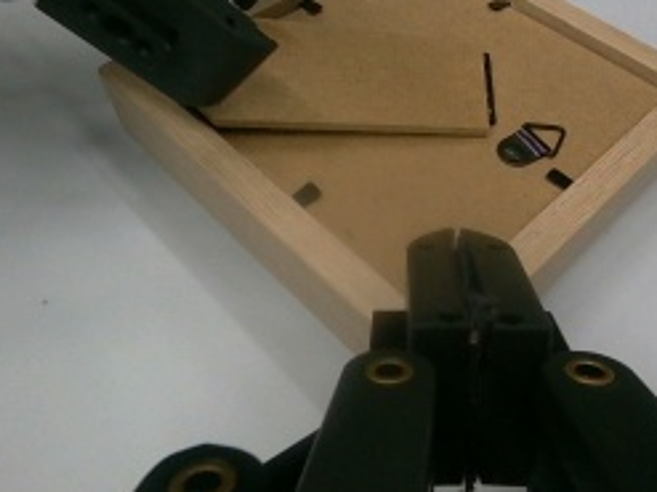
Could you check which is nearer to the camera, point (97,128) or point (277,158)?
Point (277,158) is closest.
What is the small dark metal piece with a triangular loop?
It is a hanging hook, the kind used to hang something on a wall.
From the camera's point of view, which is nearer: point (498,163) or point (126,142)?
Point (498,163) is closer to the camera.
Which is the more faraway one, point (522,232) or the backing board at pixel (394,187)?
That would be the backing board at pixel (394,187).
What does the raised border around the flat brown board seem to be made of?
Light-coloured wood
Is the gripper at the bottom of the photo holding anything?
No, its jaws look closed with nothing visible between them.
